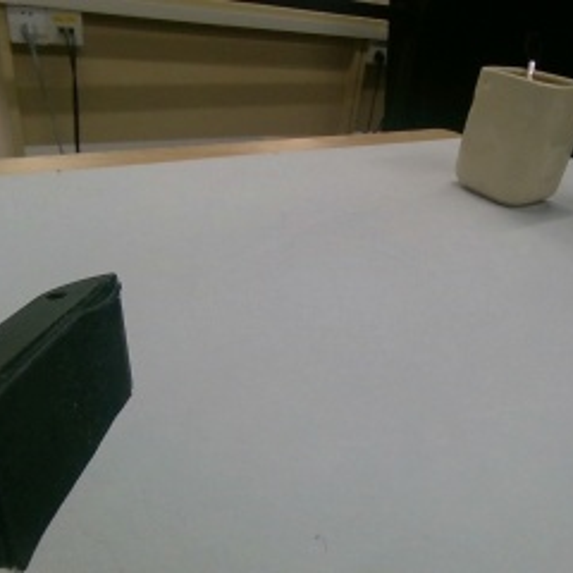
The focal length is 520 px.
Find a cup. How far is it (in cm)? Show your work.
Pixel: (528, 111)
Edge pixels: (466, 121), (572, 151)
Size in the image = √((572 − 466)² + (151 − 121)²) = 110 px
True size ≈ 9.8 cm
Distance = focal length × true size / size in the image = 520 × 9.8 / 110 = 46.3 cm
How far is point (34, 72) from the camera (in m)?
1.35
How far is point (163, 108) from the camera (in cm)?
158.4
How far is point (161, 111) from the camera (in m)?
1.58
